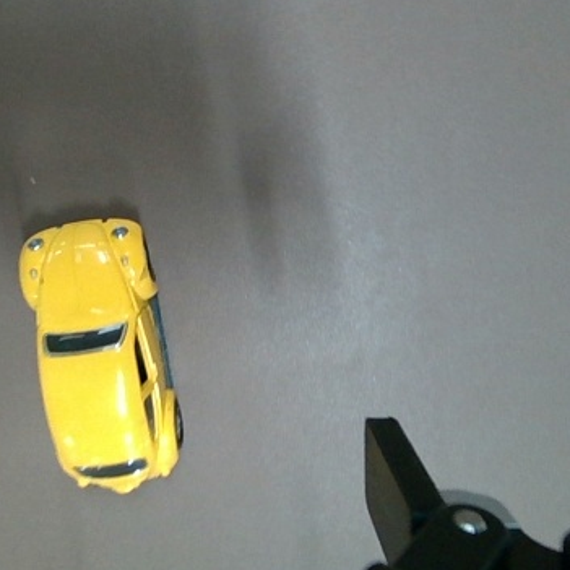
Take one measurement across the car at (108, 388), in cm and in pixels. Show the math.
Physical size ≈ 9.5 cm
Edge pixels: (76, 222), (128, 491)
Size in pixels = √((128 - 76)² + (491 - 222)²) = 274 px
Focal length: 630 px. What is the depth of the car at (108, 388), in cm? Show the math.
Distance from the camera = focal length · physical size / size in pixels = 630 · 9.5 / 274 = 21.8 cm
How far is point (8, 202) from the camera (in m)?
0.23
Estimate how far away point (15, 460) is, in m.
0.25
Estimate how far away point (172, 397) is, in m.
0.23
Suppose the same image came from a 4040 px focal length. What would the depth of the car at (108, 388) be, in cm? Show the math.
Distance from the camera = focal length · physical size / size in pixels = 4040 · 9.5 / 274 = 140.1 cm
